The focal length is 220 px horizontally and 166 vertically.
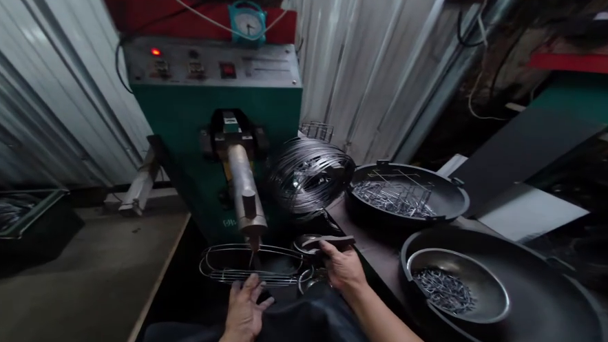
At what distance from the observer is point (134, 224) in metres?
1.258

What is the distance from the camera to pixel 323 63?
114.8 centimetres

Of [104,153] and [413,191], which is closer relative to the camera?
[413,191]

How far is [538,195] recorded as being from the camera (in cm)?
136.9

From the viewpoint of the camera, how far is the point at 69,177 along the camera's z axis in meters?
1.150

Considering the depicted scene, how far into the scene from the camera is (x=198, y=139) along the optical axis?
0.543 meters

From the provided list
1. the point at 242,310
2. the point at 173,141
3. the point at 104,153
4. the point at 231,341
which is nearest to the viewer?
the point at 231,341

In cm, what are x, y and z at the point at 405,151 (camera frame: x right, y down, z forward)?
(78.0, -18.9, 176.4)

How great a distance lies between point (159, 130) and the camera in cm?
51.8

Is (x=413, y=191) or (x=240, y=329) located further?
(x=413, y=191)

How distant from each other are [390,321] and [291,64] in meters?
0.686

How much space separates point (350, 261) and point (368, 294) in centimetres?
6.9

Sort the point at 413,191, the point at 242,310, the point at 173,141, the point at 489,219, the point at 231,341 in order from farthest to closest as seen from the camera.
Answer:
1. the point at 489,219
2. the point at 413,191
3. the point at 173,141
4. the point at 242,310
5. the point at 231,341

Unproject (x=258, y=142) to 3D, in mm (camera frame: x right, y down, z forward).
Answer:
(-111, -89, 555)

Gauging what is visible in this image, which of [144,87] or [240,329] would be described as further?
[144,87]

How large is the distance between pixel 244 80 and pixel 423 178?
0.729 m

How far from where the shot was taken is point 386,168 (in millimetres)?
867

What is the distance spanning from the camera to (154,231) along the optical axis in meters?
1.217

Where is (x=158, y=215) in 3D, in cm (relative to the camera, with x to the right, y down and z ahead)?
(-92.3, 37.5, 131.1)

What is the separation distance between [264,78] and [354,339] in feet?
2.400

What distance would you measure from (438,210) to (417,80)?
107.3 cm

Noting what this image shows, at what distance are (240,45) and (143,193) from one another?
0.470m

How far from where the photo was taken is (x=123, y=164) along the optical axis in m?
1.174
